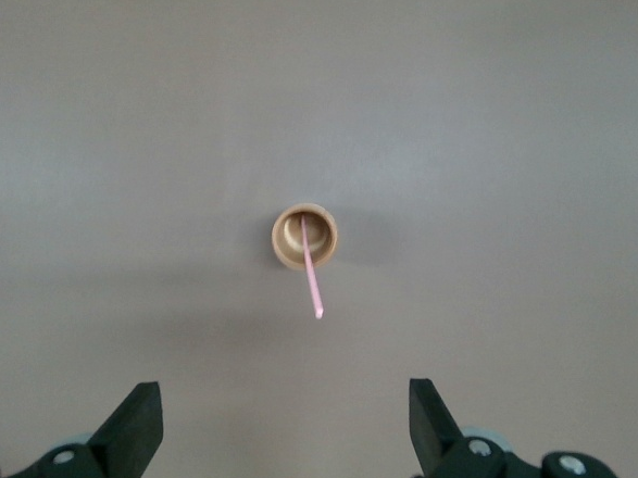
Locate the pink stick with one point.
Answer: (311, 268)
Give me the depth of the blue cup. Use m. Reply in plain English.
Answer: I don't see any blue cup in this image.
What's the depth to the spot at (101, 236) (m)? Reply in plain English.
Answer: 0.641 m, roughly.
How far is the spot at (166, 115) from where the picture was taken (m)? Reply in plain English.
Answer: Depth: 0.627 m.
